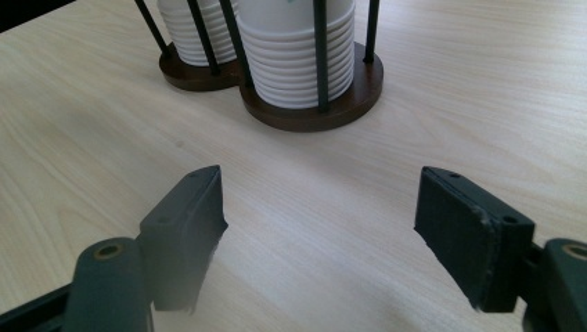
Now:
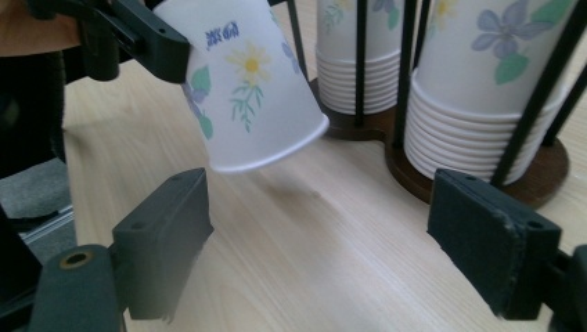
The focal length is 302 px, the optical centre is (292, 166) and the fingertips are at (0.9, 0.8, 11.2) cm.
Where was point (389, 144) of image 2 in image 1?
[243, 85]
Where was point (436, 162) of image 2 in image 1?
[278, 89]
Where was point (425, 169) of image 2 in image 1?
[271, 98]
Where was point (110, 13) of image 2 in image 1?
out of view
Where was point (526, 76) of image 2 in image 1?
out of view
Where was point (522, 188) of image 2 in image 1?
[348, 99]
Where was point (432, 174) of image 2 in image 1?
[278, 102]
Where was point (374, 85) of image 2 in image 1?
[218, 32]
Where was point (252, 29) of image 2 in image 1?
out of view
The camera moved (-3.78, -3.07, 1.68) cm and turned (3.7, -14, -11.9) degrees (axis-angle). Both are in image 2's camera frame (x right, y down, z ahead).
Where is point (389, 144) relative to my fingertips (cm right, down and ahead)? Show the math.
In image 1: (243, 85)
Lens distortion: small
Corrected for the turn = (243, 85) rotated by (-3.7, 14, 11.9) degrees = (332, 105)
Shift in x = 332 - 389 = -57 px
Pixels from centre = 332 - 292 = 40 px
Depth = (focal length * move right - pixels from centre * move ahead) / shift = (302 * (-3.78) - 40 * 1.68) / (-57) = (-1141.56 - 67.2) / (-57) = -1208.76 / (-57) = 21.2 cm
Right of the camera = (x - centre x) * depth / focal length = (389 - 292) * 21.2 / 302 = 6.8 cm
Down from the camera = (y - centre y) * depth / focal length = (144 - 166) * 21.2 / 302 = -1.5 cm
Offset = (right, down, depth) - fingertips = (6.8, -1.5, 21.2) - (0.9, 0.8, 11.2) = (5.9, -2.3, 10.0) cm
Is that point where the fingertips would close? no
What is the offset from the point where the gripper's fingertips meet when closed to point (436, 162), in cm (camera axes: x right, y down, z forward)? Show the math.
In image 1: (278, 89)
Lens distortion: small
Corrected for the turn = (278, 89) rotated by (-3.7, 14, 11.9) degrees = (366, 114)
Shift in x = 366 - 436 = -70 px
Pixels from centre = 366 - 292 = 74 px
Depth = (focal length * move right - pixels from centre * move ahead) / shift = (302 * (-3.78) - 74 * 1.68) / (-70) = (-1141.56 - 124.32) / (-70) = -1265.88 / (-70) = 18.1 cm
Right of the camera = (x - centre x) * depth / focal length = (436 - 292) * 18.1 / 302 = 8.6 cm
Down from the camera = (y - centre y) * depth / focal length = (162 - 166) * 18.1 / 302 = -0.2 cm
Offset = (right, down, depth) - fingertips = (8.6, -0.2, 18.1) - (0.9, 0.8, 11.2) = (7.7, -1.0, 6.9) cm
Is that point where the fingertips would close? no
